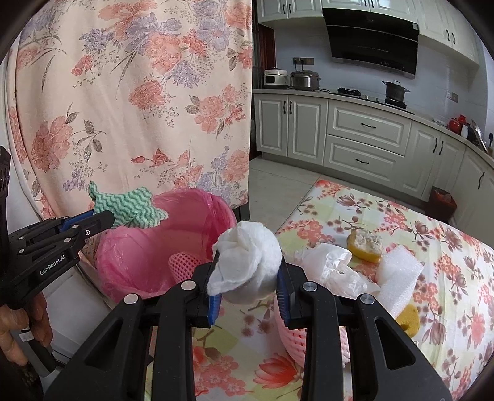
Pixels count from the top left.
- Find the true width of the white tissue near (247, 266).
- I'd estimate 1.3 in.
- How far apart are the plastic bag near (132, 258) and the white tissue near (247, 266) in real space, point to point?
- 13.5 in
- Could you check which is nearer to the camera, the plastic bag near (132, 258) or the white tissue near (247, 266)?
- The white tissue, by the look of it.
